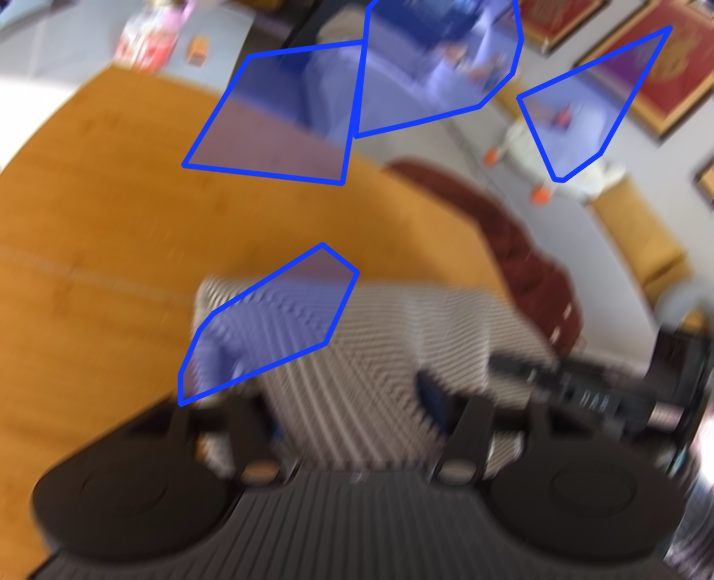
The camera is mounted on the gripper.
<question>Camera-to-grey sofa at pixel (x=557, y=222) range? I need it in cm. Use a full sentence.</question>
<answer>The grey sofa at pixel (x=557, y=222) appears at a camera distance of 102.5 centimeters.</answer>
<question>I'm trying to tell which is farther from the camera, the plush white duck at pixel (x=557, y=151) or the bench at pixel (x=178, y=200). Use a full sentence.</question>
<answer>Of the plush white duck at pixel (x=557, y=151) and the bench at pixel (x=178, y=200), the camera is farther from the plush white duck.</answer>
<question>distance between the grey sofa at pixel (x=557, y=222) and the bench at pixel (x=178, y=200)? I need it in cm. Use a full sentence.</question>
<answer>Measured point to point, the grey sofa at pixel (x=557, y=222) and the bench at pixel (x=178, y=200) are 119.5 centimeters apart.</answer>
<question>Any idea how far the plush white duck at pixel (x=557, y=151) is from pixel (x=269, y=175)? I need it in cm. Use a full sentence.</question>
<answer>The estimated distance from pixel (x=269, y=175) to the plush white duck at pixel (x=557, y=151) is 120.7 centimeters.</answer>
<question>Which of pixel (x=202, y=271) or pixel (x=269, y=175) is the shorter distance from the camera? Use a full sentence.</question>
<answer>In the comparison between pixel (x=202, y=271) and pixel (x=269, y=175), the closer to the camera is pixel (x=202, y=271).</answer>
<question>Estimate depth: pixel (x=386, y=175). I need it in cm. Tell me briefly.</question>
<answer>Pixel (x=386, y=175) is at a depth of 42.1 centimeters.</answer>
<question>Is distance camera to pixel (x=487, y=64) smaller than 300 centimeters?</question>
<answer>yes</answer>
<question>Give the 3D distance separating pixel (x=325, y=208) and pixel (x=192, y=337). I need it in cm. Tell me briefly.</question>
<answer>Going straight from pixel (x=325, y=208) to pixel (x=192, y=337) covers 18.5 centimeters.</answer>
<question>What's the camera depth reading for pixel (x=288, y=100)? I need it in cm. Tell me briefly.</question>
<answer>Pixel (x=288, y=100) has a depth from the camera of 159.3 centimeters.</answer>
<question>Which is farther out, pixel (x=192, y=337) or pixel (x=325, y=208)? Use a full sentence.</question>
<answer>Comparing pixel (x=325, y=208) and pixel (x=192, y=337), the more distant object is pixel (x=325, y=208).</answer>
